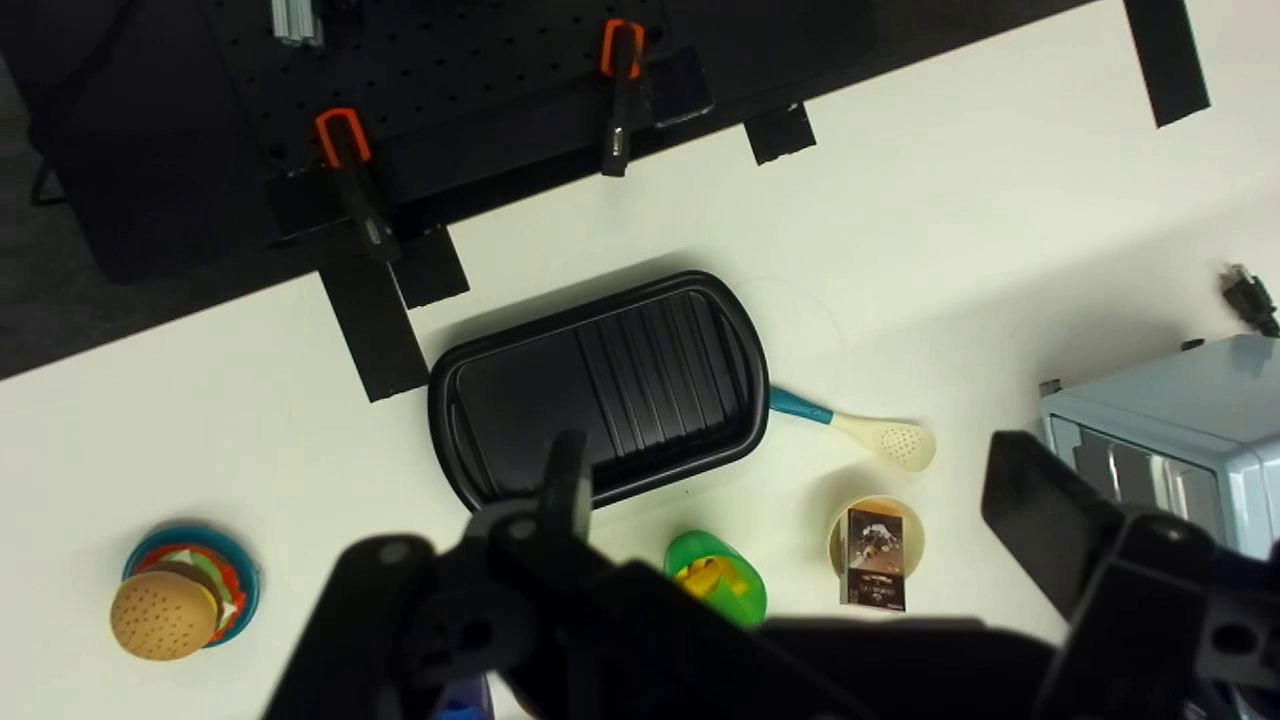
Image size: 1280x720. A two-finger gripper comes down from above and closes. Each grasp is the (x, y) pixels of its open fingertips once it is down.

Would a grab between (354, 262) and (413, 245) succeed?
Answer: No

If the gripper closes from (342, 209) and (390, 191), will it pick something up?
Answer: Yes

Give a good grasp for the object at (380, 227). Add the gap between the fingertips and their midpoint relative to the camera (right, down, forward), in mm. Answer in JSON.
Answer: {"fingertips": [[331, 194], [391, 178]], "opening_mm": 46, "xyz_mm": [-208, -131, 547]}

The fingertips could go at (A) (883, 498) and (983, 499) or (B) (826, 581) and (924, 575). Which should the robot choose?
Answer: B

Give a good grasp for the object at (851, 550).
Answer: [[824, 562], [927, 553]]

